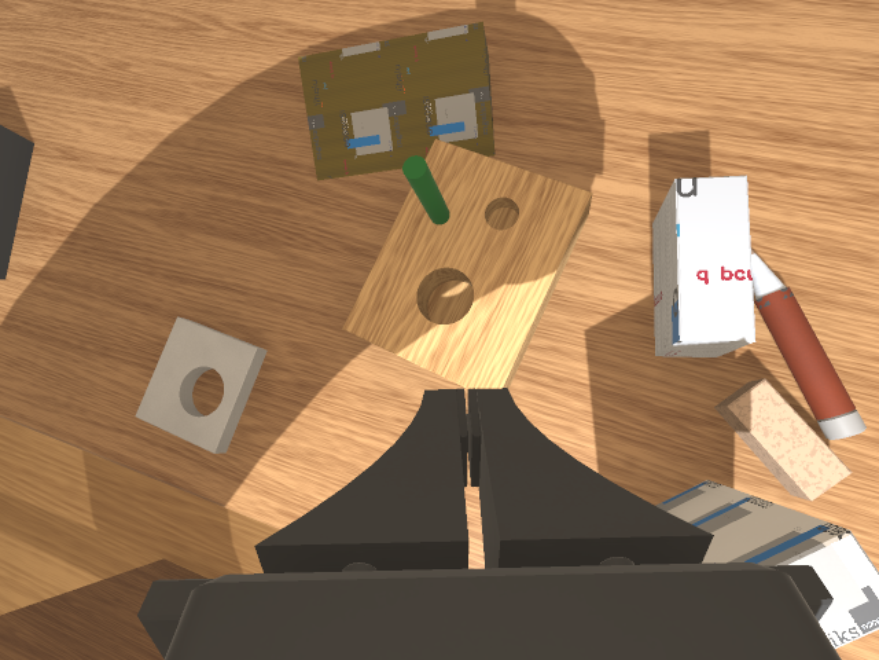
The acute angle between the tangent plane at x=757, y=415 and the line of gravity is 90 degrees.
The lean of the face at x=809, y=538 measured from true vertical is 0 degrees.
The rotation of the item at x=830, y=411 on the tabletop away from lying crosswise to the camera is 70 degrees.
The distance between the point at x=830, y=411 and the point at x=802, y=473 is 3.2 centimeters.
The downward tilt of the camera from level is 74 degrees.
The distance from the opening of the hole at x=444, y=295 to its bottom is 2.5 centimeters.
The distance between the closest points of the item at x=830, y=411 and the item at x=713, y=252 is 1.2 centimeters.
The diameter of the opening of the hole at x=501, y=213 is 1.8 centimeters.
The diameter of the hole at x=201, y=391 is 3.0 centimeters.
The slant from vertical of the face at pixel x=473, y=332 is 90 degrees.
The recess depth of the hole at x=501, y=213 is 1.3 centimeters.
